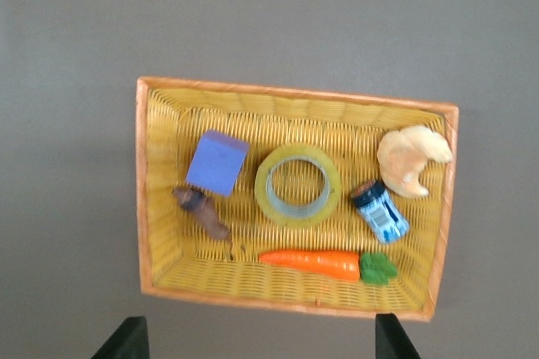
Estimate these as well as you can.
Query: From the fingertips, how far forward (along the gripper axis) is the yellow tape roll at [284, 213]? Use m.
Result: About 0.35 meters.
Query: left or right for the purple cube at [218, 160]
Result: Left.
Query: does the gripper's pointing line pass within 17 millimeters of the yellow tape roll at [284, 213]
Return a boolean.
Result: False
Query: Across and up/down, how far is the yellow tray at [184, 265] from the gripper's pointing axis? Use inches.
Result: 5 inches to the left, 4 inches down.
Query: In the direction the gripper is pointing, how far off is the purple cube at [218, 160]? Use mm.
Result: About 320 millimeters.
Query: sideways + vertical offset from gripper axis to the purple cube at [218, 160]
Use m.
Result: 0.07 meters to the left, 0.05 meters up.
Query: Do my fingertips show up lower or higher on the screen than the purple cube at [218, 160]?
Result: Lower.
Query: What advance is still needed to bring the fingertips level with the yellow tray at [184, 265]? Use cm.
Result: About 37 centimeters.
